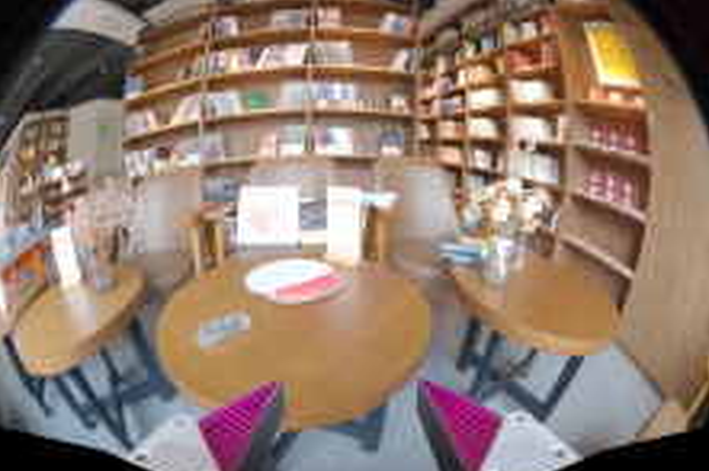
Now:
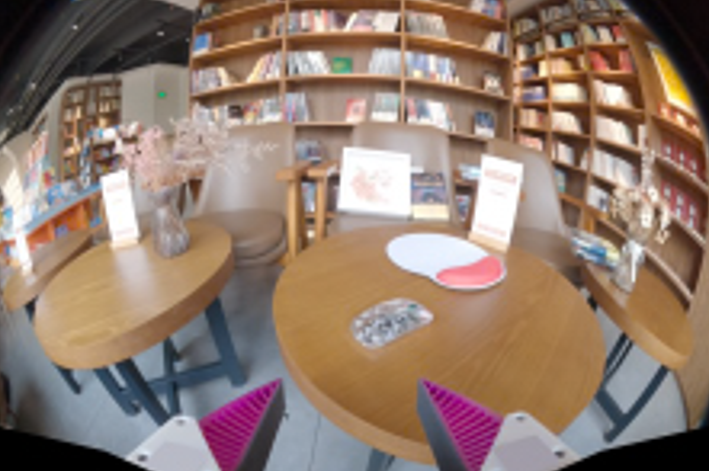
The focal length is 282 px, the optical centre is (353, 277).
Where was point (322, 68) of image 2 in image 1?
[236, 107]
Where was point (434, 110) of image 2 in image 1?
[339, 136]
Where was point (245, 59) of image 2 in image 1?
[171, 100]
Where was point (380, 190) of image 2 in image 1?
[272, 223]
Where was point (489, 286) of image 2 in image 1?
[315, 299]
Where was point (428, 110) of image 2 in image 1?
[333, 137]
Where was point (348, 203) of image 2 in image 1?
[245, 237]
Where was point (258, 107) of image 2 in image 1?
[180, 148]
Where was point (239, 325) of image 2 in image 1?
hidden
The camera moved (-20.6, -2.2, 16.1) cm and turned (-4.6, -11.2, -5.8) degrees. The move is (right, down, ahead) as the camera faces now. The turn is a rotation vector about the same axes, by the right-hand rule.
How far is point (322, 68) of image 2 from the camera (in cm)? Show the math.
Match in image 1: (236, 107)
Lens distortion: too large to triangulate
Depth ≈ 165.1 cm
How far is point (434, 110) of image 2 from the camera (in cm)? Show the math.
Match in image 1: (339, 136)
Lens distortion: too large to triangulate
Depth ≈ 176.2 cm
